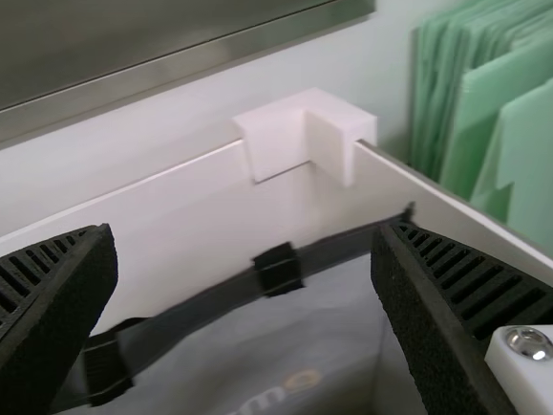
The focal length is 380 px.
1. Judging from the image, how far is the surface at (x=56, y=20) from the surface at (x=289, y=5) in meters? Leave out the unit.
0.256
2. How far is the surface at (x=126, y=25) from where the picture was taken in meters? Leave out the unit.
0.383
3. Is the surface at (x=139, y=223) farther from the camera than the surface at (x=454, y=60), or is it the other way around?
surface at (x=454, y=60)
4. Tell me how far into the scene the surface at (x=518, y=199) sits, measured from the camera. Use meters. Leave out the unit.
0.456
